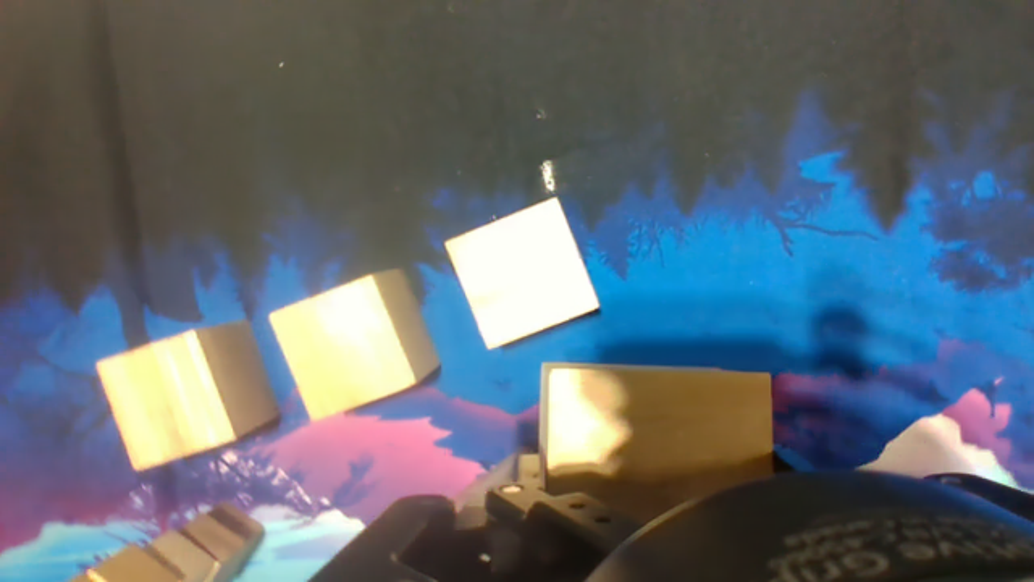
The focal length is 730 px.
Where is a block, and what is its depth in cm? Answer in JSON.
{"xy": [519, 264], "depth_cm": 36.1}
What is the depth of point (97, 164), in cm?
42.8
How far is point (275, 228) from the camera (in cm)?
42.5
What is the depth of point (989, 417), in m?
0.409
